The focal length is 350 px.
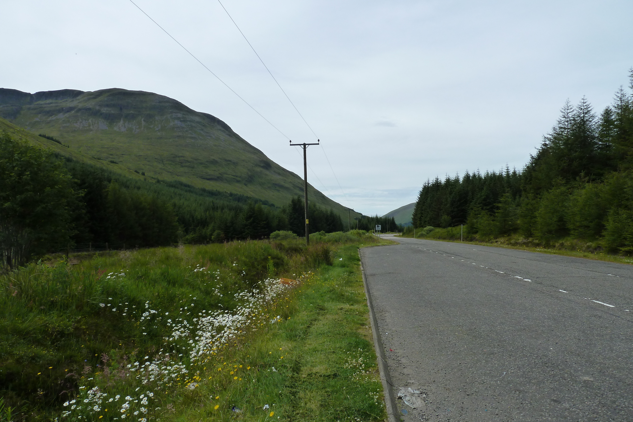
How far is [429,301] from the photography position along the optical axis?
8422 mm

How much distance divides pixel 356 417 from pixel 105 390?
3.80 m

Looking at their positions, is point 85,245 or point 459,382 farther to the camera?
point 85,245

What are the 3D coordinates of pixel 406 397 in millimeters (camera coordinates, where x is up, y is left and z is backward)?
(-2035, -986, -3801)

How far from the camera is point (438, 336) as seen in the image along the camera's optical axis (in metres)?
5.80

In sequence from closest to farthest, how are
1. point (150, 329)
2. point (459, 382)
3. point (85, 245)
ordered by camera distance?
point (459, 382)
point (150, 329)
point (85, 245)

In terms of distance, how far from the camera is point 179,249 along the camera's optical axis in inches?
526

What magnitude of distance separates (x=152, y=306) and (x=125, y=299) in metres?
0.58

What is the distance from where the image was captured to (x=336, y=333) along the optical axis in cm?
592

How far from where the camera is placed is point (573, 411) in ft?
10.8

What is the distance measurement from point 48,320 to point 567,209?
31.5 meters

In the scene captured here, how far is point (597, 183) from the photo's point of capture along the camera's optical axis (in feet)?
88.4

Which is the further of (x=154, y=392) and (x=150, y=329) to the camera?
(x=150, y=329)

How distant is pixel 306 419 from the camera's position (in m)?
3.28

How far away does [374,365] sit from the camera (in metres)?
4.59

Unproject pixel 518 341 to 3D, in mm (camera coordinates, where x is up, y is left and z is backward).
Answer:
(-1980, -3064, -5293)

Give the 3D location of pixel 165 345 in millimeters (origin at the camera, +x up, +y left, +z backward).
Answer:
(-2640, 2961, -6840)

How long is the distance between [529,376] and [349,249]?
2536 cm

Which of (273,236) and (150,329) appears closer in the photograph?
(150,329)

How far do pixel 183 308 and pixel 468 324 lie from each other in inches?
253

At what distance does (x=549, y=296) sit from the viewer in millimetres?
8234

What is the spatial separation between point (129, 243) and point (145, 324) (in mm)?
55095

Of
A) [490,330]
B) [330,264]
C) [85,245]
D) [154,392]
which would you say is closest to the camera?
[154,392]
